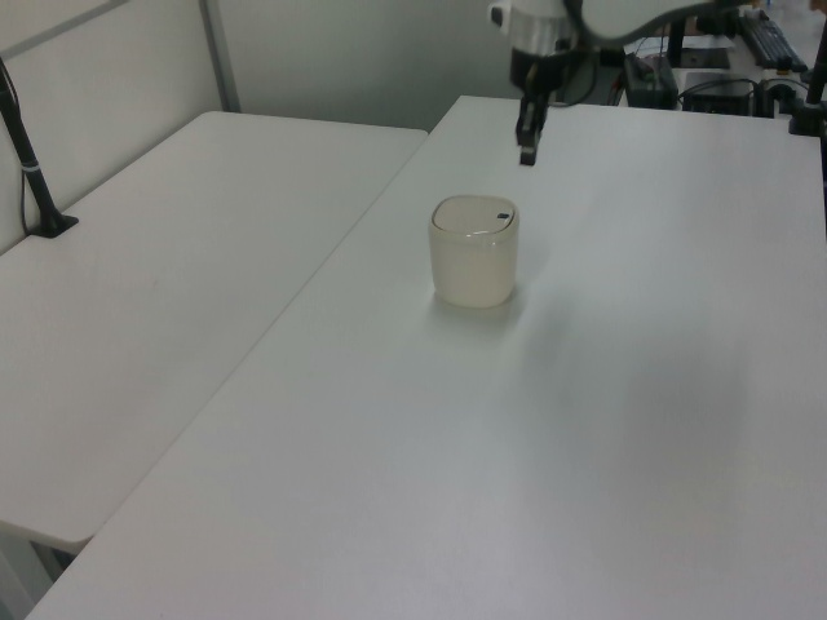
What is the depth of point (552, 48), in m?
0.970
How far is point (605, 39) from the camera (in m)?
0.854
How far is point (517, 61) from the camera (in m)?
1.009
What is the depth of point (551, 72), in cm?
100.1
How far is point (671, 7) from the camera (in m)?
0.820
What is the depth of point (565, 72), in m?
1.020
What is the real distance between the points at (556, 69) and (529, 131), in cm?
8.4
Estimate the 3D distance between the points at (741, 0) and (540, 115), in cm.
30.7
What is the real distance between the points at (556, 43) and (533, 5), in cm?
5.5
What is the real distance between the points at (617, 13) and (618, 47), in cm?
4.8
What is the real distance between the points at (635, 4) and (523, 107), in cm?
23.7
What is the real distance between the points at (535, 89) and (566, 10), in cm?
10.8
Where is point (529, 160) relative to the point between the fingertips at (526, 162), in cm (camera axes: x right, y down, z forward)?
0.1, 0.2, -1.9
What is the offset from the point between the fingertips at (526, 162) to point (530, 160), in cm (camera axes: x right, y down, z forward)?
0.3, 0.2, -1.9
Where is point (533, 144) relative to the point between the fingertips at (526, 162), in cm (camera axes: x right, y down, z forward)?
-0.1, -1.2, -6.8
